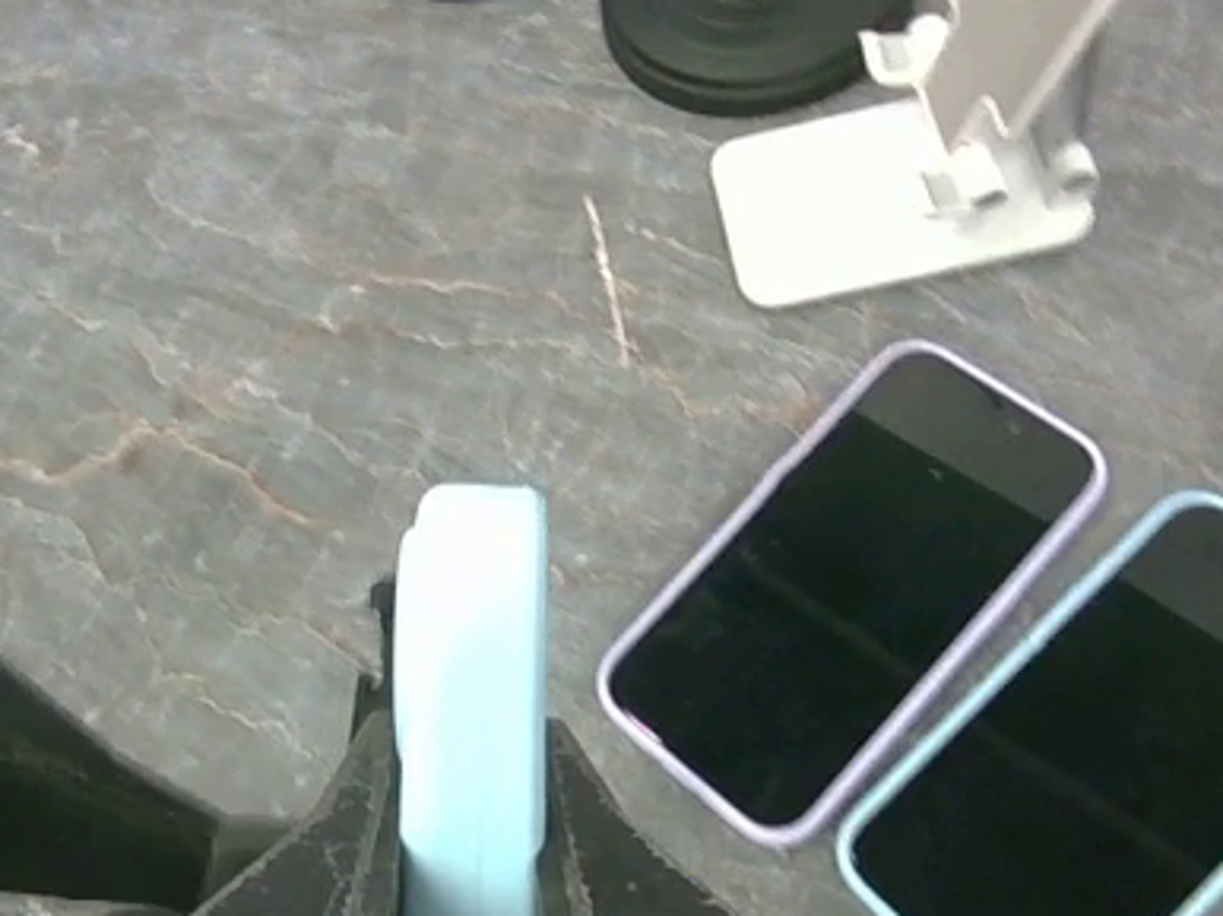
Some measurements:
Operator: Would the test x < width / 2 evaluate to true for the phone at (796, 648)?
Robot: No
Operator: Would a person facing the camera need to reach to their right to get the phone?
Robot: No
